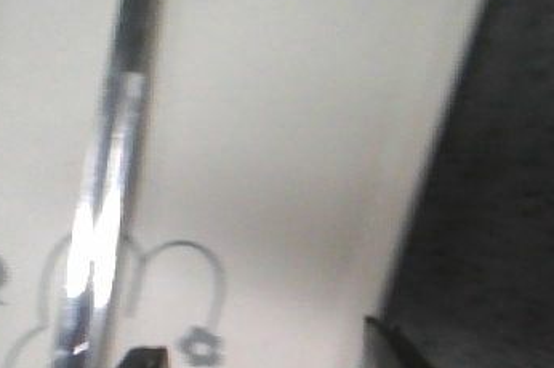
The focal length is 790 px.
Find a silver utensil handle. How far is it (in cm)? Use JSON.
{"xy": [93, 256], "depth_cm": 21.0}
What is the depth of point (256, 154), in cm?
20.3
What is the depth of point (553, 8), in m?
0.192
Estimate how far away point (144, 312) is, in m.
0.212
